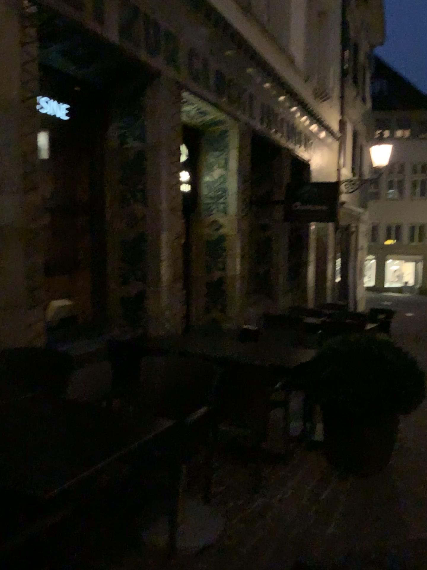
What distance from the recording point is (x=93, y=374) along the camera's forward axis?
388 cm

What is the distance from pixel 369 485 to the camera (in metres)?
2.99

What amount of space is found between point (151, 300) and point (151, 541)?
2.32 meters

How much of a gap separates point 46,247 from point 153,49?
6.66ft

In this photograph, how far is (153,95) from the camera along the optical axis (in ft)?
13.6

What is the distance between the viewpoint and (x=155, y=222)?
420 cm

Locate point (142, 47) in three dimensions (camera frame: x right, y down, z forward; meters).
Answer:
(-0.59, -1.94, 3.97)

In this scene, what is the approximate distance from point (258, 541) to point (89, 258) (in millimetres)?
2983

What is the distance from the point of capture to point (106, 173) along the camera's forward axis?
169 inches

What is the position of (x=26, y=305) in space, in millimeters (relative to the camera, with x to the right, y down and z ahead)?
(-1159, 164, 2959)

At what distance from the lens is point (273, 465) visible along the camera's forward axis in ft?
10.5

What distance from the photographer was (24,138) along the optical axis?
2.82m

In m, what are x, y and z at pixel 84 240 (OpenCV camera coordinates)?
(-1.22, -0.36, 4.52)

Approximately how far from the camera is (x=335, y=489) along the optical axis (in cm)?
291

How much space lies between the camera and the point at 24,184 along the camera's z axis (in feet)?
9.43
